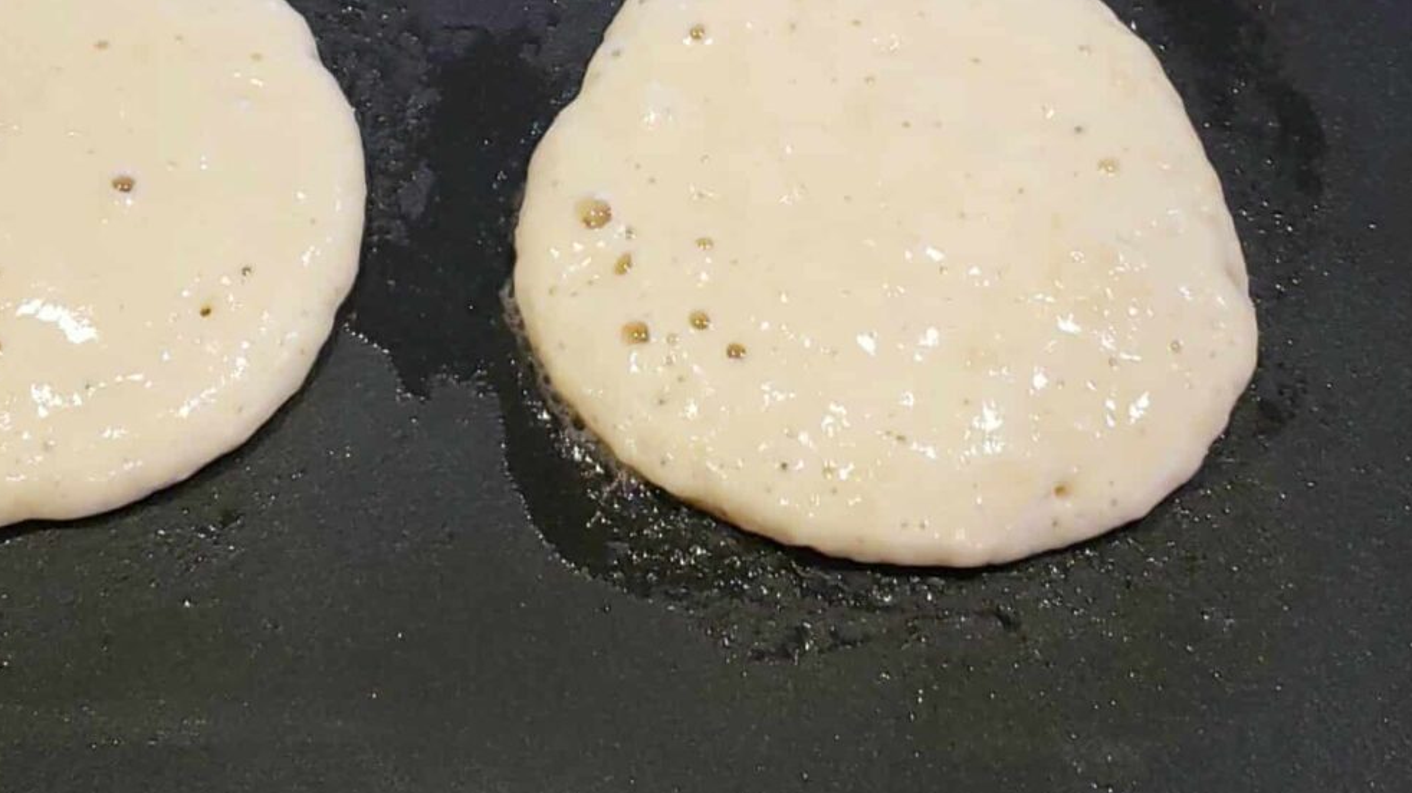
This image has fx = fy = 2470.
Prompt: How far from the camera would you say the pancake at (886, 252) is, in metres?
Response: 0.456 m or so.

